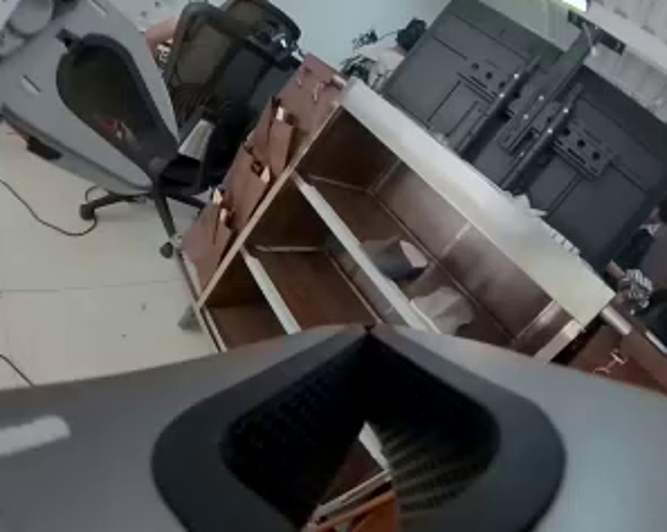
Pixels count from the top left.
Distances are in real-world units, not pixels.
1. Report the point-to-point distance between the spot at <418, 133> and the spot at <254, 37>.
74.3 cm
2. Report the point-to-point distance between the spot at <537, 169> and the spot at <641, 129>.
42.6 cm
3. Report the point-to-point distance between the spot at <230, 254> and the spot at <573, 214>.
119.1 cm
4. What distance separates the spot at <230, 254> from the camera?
106.8 cm
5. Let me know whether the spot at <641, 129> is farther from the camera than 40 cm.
yes
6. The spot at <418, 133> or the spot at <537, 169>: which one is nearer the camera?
the spot at <418, 133>
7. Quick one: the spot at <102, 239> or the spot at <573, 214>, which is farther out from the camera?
the spot at <102, 239>
